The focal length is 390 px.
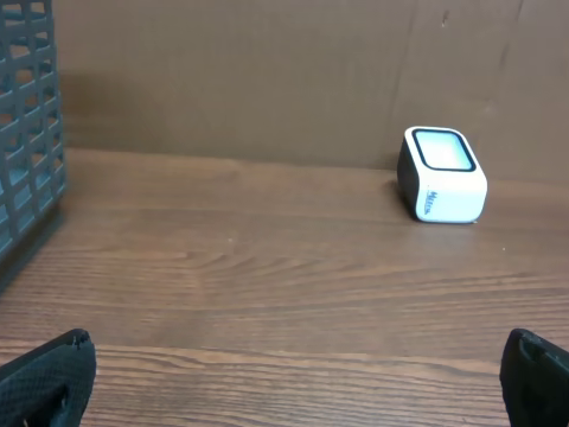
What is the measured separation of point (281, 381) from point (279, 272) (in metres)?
0.123

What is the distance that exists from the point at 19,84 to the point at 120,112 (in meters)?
0.294

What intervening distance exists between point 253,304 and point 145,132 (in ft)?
1.285

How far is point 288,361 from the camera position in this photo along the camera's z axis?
0.957ft

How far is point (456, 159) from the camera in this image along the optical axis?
0.491 meters

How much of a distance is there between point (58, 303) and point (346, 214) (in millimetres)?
325

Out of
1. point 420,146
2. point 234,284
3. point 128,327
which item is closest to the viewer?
point 128,327

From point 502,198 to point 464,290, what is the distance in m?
0.254

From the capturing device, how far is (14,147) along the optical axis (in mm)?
318

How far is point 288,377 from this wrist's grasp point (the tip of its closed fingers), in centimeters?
20.3

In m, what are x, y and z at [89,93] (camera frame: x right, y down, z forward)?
(-0.294, -0.182, 0.584)

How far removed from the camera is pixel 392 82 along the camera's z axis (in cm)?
56.3

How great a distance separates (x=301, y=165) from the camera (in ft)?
2.004

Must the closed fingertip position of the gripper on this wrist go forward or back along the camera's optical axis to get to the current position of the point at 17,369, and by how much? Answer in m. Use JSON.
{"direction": "back", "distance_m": 0.021}

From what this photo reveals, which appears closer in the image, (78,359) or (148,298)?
(78,359)

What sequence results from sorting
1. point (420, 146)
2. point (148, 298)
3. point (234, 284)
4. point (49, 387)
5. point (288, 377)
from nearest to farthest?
point (49, 387), point (288, 377), point (148, 298), point (234, 284), point (420, 146)

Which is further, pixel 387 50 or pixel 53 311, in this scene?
pixel 387 50

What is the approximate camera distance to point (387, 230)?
1.522ft

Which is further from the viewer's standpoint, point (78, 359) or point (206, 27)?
point (206, 27)

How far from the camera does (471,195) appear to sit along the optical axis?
471 millimetres

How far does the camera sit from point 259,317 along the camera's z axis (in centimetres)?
32.8

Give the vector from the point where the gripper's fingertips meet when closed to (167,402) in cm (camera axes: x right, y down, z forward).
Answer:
(-7.9, 9.2, 16.1)

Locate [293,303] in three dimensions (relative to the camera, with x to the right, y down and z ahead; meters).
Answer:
(0.008, 0.080, 0.345)

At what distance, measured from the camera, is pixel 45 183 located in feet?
1.206

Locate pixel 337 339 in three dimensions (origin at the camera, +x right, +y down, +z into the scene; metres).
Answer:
(0.043, 0.103, 0.313)

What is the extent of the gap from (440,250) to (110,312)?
1.127ft

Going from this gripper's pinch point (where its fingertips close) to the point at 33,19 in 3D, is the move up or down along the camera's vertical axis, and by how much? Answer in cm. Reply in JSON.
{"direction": "up", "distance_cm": 19.1}
